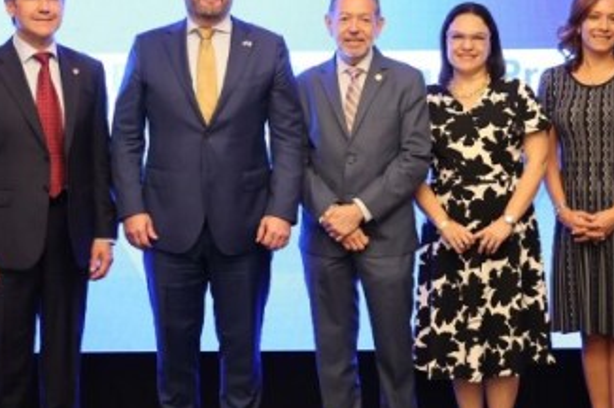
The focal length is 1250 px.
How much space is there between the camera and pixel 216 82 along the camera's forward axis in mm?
3839

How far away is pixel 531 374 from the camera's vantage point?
477cm

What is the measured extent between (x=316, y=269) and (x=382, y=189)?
34cm

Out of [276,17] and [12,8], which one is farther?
[276,17]

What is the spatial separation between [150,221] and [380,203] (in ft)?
2.31

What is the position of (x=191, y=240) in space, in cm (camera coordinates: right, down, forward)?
(-35, 11, 378)

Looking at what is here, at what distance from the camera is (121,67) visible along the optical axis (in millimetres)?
4493

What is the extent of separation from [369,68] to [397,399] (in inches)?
41.0

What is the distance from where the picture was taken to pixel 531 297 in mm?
3954

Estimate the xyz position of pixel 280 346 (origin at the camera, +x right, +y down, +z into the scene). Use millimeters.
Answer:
(-97, 521, 4594)

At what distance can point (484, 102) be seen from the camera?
12.8ft

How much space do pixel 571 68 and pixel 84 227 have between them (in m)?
1.62

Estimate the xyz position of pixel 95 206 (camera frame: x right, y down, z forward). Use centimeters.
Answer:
(-65, 1, 380)

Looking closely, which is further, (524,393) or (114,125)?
(524,393)

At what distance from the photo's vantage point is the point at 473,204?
389cm

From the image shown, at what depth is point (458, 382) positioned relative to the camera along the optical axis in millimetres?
4007

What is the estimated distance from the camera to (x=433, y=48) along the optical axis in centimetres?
458

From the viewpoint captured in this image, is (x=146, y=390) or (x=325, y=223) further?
(x=146, y=390)

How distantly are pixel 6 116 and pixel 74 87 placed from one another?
0.74ft

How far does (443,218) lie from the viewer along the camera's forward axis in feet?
12.7

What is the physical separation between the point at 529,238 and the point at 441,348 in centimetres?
44
